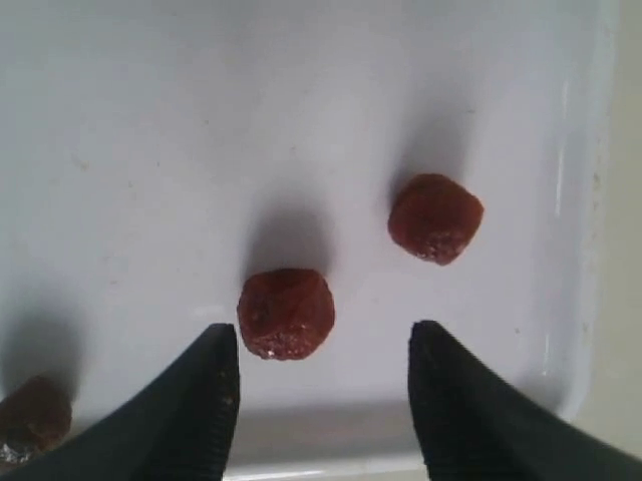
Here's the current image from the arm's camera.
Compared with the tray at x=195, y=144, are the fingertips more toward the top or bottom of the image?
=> Bottom.
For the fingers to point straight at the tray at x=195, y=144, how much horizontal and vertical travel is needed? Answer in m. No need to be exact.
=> 0.04 meters left, then 0.04 meters up.
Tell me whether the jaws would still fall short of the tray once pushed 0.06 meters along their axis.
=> No.
